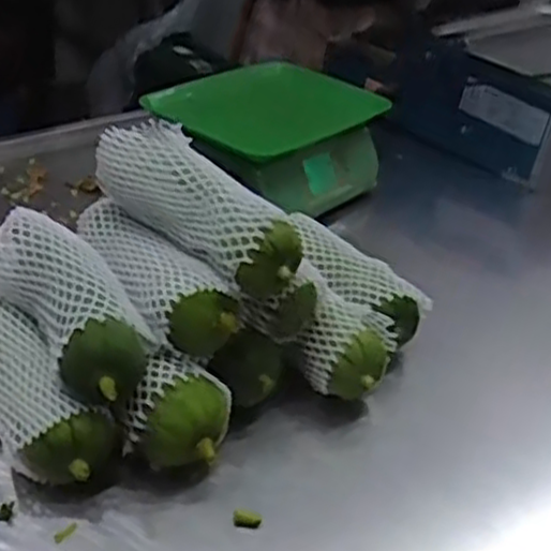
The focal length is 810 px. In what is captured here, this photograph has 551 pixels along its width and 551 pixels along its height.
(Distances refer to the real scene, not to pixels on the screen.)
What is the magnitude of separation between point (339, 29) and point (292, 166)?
401 millimetres

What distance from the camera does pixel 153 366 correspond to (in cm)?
62.3

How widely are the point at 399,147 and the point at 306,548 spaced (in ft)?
2.47

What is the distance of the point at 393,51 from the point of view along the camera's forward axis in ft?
3.98

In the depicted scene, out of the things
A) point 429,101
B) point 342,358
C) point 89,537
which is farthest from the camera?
point 429,101

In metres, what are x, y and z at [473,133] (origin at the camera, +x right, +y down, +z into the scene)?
(0.281, -0.202, 1.152)

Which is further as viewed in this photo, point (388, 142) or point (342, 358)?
point (388, 142)

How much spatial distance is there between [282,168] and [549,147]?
391 millimetres

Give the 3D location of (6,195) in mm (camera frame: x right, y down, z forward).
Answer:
(-321, -95, 958)

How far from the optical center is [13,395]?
0.61 meters

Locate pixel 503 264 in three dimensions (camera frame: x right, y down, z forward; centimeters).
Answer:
(35.6, -1.8, 126.4)

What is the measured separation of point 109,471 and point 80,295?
0.14 metres

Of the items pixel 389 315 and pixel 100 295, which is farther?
pixel 389 315

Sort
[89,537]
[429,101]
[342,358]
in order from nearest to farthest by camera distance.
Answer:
[89,537]
[342,358]
[429,101]

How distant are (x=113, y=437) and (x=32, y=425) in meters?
0.06

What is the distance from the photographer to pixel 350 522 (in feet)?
2.06

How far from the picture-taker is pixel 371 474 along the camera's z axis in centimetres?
67.5

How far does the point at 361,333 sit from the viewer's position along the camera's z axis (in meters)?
0.70

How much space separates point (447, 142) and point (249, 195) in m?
0.61

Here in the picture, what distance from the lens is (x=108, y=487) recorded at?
2.018ft

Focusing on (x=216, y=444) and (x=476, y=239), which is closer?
(x=216, y=444)

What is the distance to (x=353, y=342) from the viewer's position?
69.5cm

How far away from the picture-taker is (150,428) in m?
0.61
